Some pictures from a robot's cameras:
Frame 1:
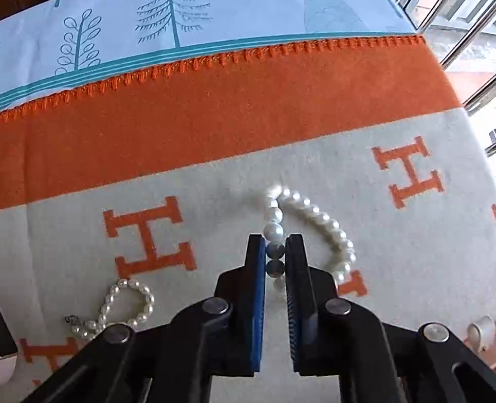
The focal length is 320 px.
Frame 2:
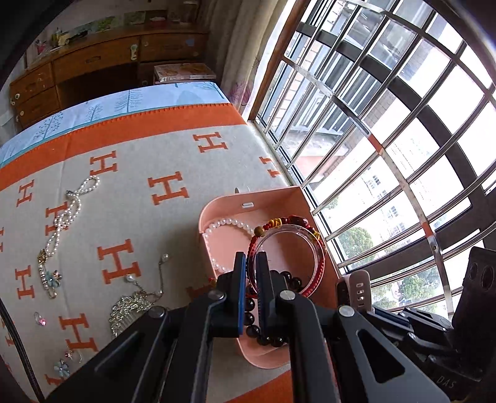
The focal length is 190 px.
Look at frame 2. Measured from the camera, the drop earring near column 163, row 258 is 18.5 cm away.
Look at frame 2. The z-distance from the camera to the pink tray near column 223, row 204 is 20.0 cm.
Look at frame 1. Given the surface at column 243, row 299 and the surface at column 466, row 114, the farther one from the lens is the surface at column 466, row 114.
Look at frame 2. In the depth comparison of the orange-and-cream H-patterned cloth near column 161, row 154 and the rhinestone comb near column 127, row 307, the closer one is the rhinestone comb.
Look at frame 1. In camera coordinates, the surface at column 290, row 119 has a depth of 19.8 cm.
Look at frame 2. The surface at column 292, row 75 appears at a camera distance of 62.7 cm.
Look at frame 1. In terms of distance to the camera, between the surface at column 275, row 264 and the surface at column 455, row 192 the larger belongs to the surface at column 455, row 192.
